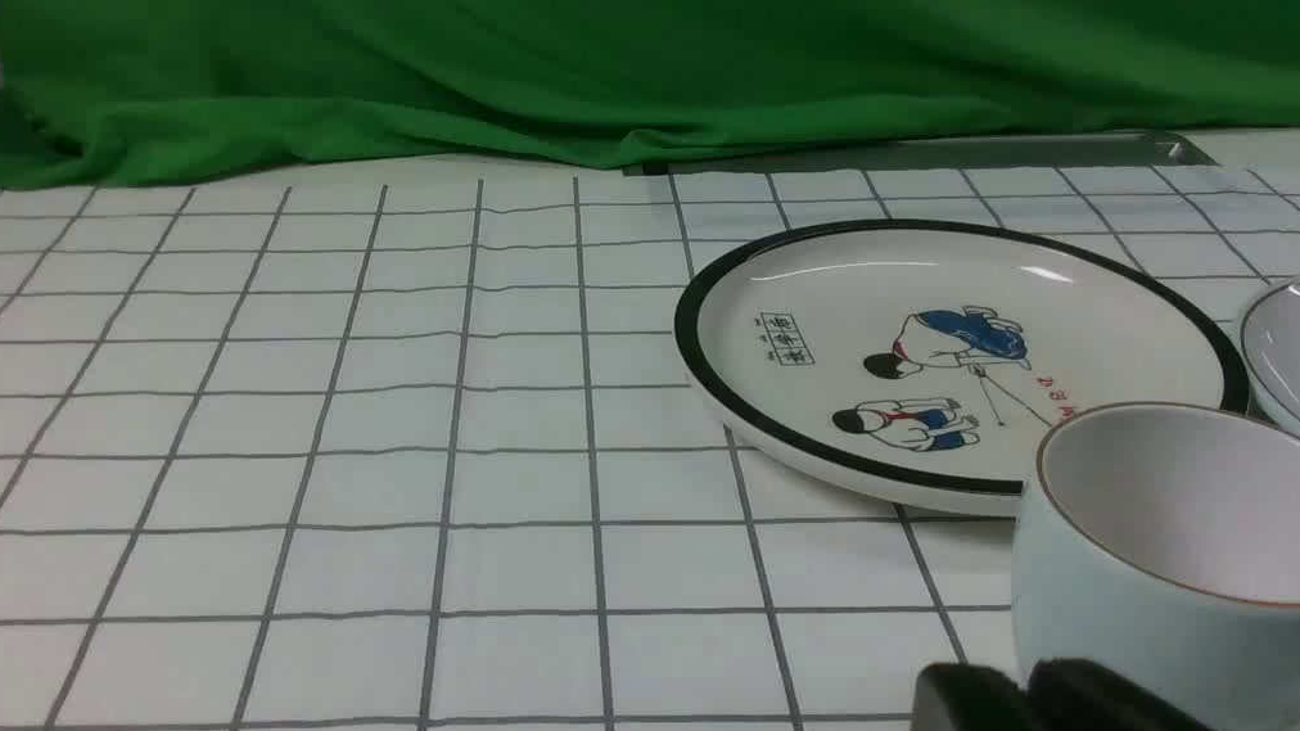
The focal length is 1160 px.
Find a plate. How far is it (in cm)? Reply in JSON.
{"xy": [898, 342], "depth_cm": 43.6}
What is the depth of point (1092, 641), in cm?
24.1
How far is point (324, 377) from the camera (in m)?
0.431
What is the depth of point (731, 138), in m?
0.588
